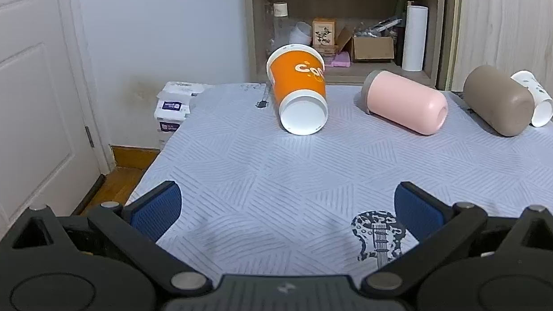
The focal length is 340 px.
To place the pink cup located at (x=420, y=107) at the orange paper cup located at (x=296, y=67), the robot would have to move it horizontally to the left in the image.
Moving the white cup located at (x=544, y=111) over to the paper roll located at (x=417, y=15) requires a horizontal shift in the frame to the left.
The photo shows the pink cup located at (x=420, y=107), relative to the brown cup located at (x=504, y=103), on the left.
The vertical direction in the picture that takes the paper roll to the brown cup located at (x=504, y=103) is down.
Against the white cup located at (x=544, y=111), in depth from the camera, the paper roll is farther.
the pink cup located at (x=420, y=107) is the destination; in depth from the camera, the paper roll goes closer
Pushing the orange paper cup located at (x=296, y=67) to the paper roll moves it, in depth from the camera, farther
